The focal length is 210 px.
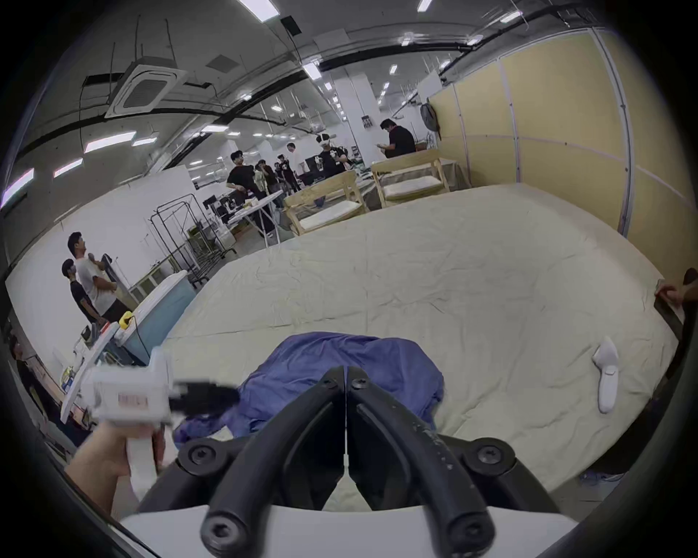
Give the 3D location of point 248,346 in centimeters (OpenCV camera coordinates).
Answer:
(-28.2, 18.8, 51.7)

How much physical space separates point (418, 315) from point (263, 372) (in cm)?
37.5

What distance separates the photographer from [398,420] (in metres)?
0.069

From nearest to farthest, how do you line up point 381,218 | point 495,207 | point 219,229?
point 495,207, point 381,218, point 219,229

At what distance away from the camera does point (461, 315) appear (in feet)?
1.239

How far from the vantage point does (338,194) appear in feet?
6.500

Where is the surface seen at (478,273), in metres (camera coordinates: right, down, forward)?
(0.322, -0.016, 0.451)

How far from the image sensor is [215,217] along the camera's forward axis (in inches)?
185.89

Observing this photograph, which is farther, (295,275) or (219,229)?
(219,229)

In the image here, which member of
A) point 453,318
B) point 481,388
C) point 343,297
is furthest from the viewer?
point 343,297

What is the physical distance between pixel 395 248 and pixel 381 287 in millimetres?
202

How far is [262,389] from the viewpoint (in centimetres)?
38.3

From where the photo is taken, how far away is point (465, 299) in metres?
0.405

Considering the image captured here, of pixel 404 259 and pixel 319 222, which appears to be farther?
pixel 319 222

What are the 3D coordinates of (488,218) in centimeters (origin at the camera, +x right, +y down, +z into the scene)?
(52.3, -23.1, 64.2)

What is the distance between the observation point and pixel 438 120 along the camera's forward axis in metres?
2.215

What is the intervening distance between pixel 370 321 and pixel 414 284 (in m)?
0.150

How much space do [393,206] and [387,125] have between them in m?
2.866

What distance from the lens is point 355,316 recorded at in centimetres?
48.3

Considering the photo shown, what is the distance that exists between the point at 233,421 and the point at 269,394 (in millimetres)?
105

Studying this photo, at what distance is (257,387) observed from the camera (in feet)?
1.286

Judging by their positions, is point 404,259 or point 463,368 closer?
point 463,368

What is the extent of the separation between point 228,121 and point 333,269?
285.76 inches
